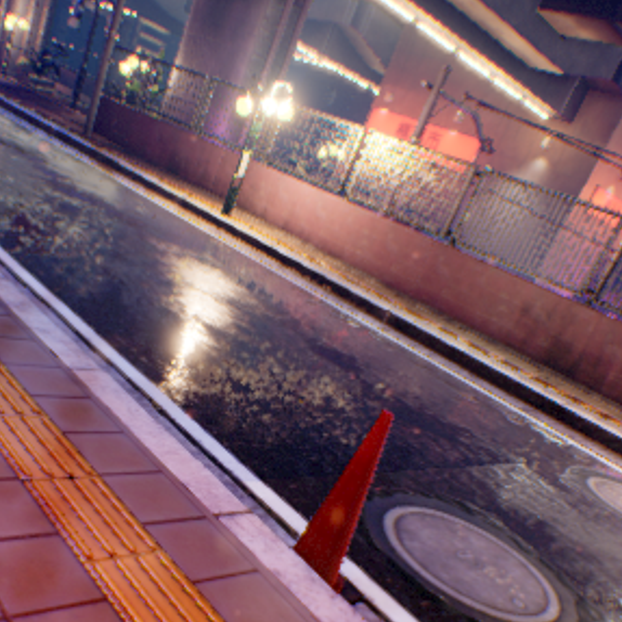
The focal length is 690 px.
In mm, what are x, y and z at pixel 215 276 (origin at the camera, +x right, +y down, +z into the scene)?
(-1227, -367, 8824)

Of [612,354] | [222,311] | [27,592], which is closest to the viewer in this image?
[27,592]

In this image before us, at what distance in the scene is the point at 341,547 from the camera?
2.83m

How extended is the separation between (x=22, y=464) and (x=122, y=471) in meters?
0.43

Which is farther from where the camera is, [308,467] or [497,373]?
[497,373]

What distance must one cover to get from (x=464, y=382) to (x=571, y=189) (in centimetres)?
2441

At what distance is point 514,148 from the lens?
32786 mm

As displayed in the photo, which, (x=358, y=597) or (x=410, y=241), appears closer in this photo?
(x=358, y=597)

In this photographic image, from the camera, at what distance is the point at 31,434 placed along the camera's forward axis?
2.79m

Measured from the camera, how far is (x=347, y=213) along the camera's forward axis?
1354 centimetres

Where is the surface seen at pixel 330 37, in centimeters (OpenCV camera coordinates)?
(68, -1348, 3950)

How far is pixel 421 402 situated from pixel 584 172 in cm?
2633

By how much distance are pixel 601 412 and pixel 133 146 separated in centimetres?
1368

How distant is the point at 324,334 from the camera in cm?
805

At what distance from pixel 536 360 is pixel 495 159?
24032mm

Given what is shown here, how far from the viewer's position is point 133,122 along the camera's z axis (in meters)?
18.6

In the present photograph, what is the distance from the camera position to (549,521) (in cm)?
502

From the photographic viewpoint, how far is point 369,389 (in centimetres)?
656

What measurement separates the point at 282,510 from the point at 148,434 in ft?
2.71

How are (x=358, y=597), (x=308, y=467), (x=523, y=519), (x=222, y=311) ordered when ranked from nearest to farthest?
1. (x=358, y=597)
2. (x=308, y=467)
3. (x=523, y=519)
4. (x=222, y=311)

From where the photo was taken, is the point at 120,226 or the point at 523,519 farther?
the point at 120,226

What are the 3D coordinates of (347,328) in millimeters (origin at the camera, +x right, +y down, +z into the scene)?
(425, 291, 8972)

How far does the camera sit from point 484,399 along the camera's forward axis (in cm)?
810
